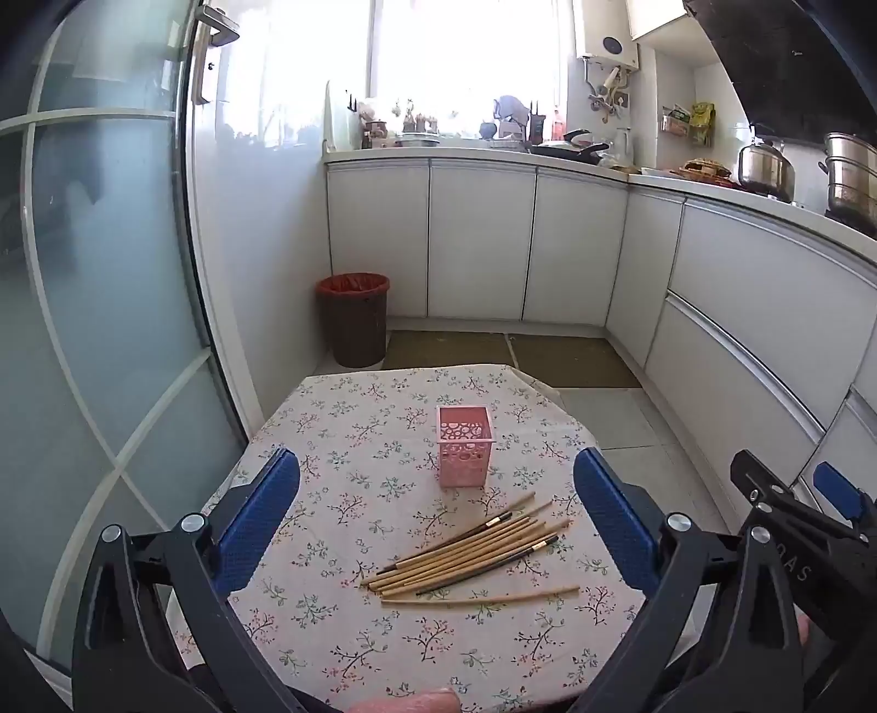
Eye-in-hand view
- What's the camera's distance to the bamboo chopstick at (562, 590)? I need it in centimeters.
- 32.1 centimeters
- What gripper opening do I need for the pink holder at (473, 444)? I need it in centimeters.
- 6.9 centimeters
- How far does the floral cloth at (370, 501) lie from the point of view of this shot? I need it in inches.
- 17.5 inches
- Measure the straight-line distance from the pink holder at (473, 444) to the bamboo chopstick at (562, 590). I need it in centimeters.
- 22.7 centimeters
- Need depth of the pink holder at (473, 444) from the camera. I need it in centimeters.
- 42.7 centimeters
